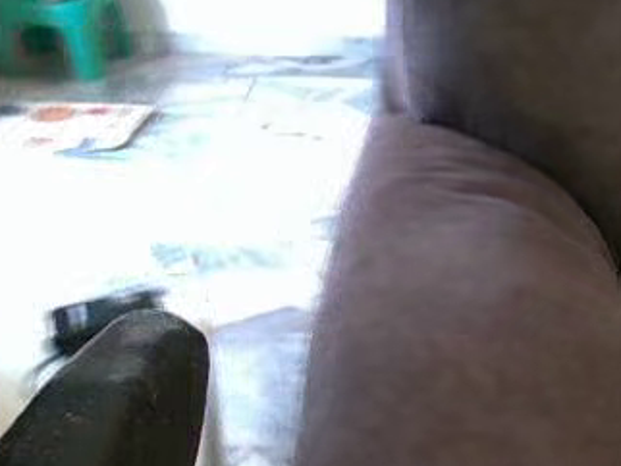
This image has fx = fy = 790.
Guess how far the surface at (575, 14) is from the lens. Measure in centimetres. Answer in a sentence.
Along the camera's viewing axis, the surface at (575, 14) is 80.5 cm out.

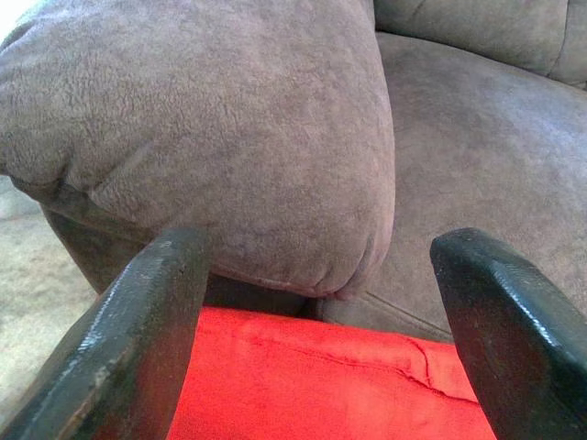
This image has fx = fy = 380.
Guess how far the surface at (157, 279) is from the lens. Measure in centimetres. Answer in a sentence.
Along the camera's viewing axis, the surface at (157, 279) is 7.1 cm out.

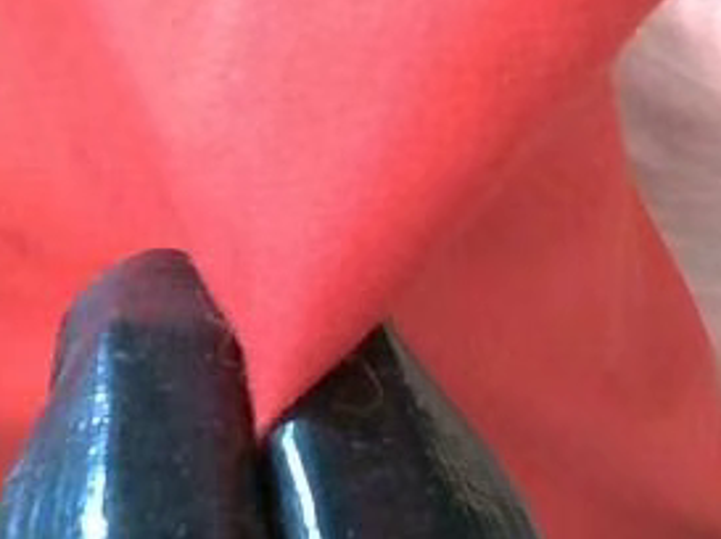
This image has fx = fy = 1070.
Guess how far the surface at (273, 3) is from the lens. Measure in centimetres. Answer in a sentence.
Along the camera's viewing axis, the surface at (273, 3) is 7.3 cm out.

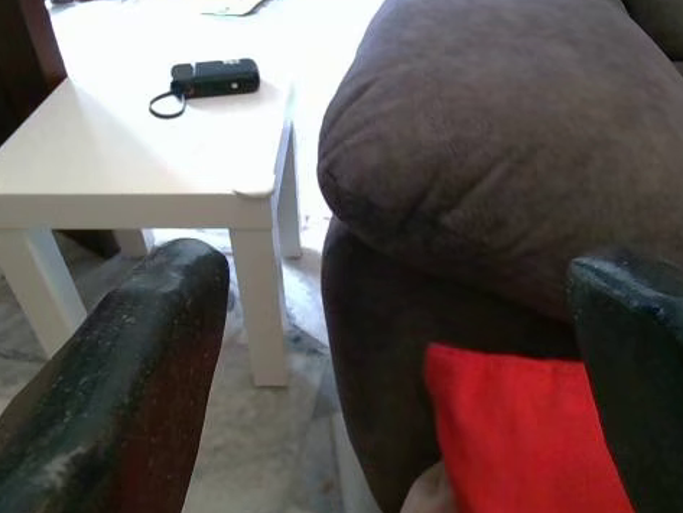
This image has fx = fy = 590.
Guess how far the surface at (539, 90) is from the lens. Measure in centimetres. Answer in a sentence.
Along the camera's viewing axis, the surface at (539, 90) is 30.8 cm out.

